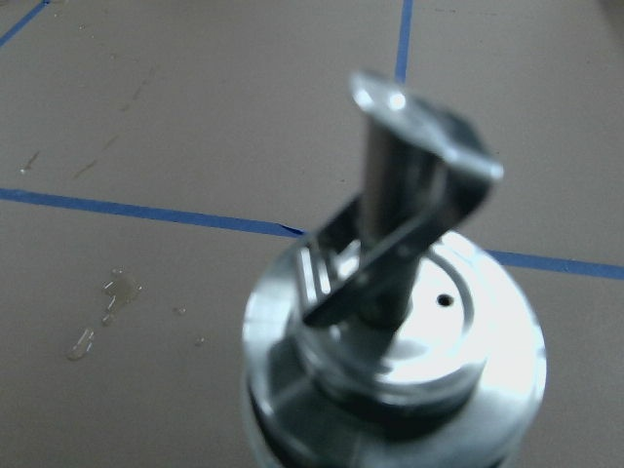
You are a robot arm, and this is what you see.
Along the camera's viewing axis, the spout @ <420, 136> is 12.1 centimetres out.
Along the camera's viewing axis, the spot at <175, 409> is 22.9 centimetres out.
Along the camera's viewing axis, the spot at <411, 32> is 46.0 centimetres out.
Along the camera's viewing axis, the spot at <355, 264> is 16.1 centimetres out.
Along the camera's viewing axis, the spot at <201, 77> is 41.2 centimetres out.
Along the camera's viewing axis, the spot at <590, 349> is 24.8 centimetres out.
